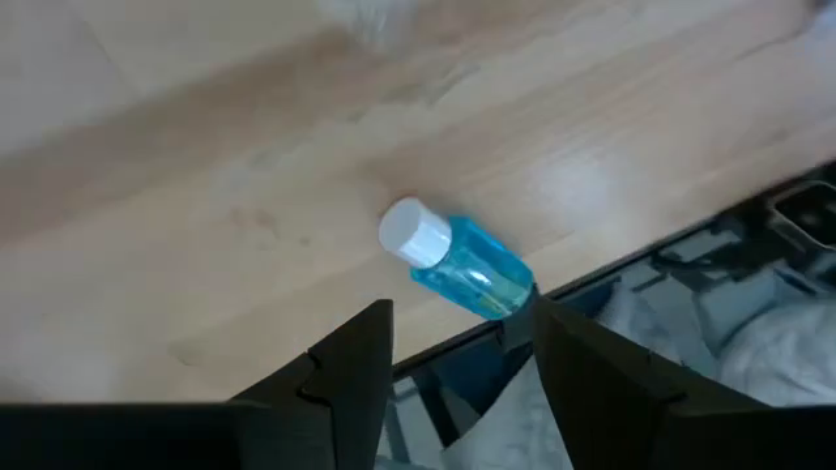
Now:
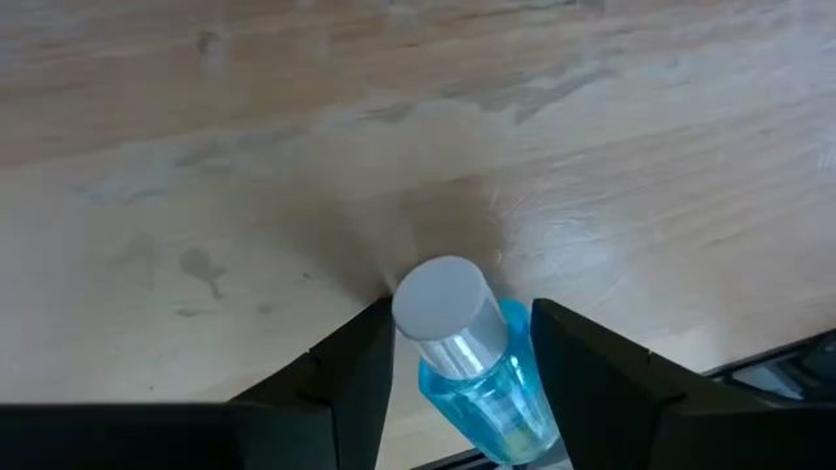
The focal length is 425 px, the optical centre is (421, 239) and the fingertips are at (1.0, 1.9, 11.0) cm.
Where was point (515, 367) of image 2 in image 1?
[466, 252]
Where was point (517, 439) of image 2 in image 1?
[489, 300]
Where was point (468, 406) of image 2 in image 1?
[447, 280]
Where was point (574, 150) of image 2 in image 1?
[470, 116]
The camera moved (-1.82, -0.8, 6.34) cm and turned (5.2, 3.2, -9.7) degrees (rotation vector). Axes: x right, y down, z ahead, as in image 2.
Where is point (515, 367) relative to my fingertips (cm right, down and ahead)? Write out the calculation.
Same point in image 1: (466, 252)
Lens distortion: small
With the camera's turn undone = (466, 252) rotated by (-5.2, -3.2, 9.7) degrees = (436, 296)
Disparity in x = 436 - 515 = -79 px
Pixels from centre = 436 - 421 = 15 px
Depth = (focal length × move right - pixels from centre × move ahead) / disparity = (425 × (-1.82) - 15 × 6.34) / (-79) = (-773.5 - 95.1) / (-79) = -868.6 / (-79) = 11.0 cm
Right of the camera = (x - centre x) × depth / focal length = (515 - 421) × 11.0 / 425 = 2.4 cm
Down from the camera = (y - centre y) × depth / focal length = (367 - 239) × 11.0 / 425 = 3.3 cm
Offset = (right, down, depth) - fingertips = (2.4, 3.3, 11.0) - (1.0, 1.9, 11.0) = (1.4, 1.4, 0.0) cm
Would closing now pinch that exact spot? maybe
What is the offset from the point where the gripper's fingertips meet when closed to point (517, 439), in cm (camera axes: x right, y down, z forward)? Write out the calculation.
Same point in image 1: (489, 300)
Lens distortion: small
With the camera's turn undone = (489, 300) rotated by (-5.2, -3.2, 9.7) degrees = (451, 348)
Disparity in y = 348 - 439 = -91 px
Pixels from centre = 348 - 239 = 109 px
Depth = (focal length × move down - pixels from centre × move ahead) / disparity = (425 × (-0.8) - 109 × 6.34) / (-91) = (-340 - 691.06) / (-91) = -1031.06 / (-91) = 11.3 cm
Right of the camera = (x - centre x) × depth / focal length = (517 - 421) × 11.3 / 425 = 2.6 cm
Down from the camera = (y - centre y) × depth / focal length = (439 - 239) × 11.3 / 425 = 5.3 cm
Offset = (right, down, depth) - fingertips = (2.6, 5.3, 11.3) - (1.0, 1.9, 11.0) = (1.6, 3.4, 0.3) cm
Would closing now pinch that exact spot? no
